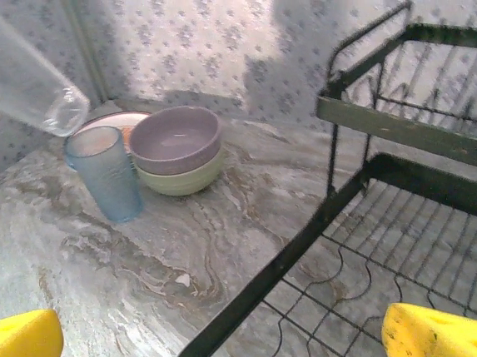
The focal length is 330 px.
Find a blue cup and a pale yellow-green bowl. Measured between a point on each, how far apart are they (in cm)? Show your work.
Blue cup: pixel (96, 153), depth ~ 47.5 cm
Pale yellow-green bowl: pixel (190, 182), depth ~ 51.4 cm
Gap in the image plane ~ 14.1 cm
Depth gap = 51.4 - 47.5 = 3.9 cm
Distance = sqrt(gap in the image plane**2 + depth gap**2) = sqrt(14.1**2 + 3.9**2) = 14.6 cm
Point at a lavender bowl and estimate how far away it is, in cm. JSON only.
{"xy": [176, 141], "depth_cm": 58.9}
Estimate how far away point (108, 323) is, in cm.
40.8
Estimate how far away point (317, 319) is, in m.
0.38
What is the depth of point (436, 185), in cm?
43.9
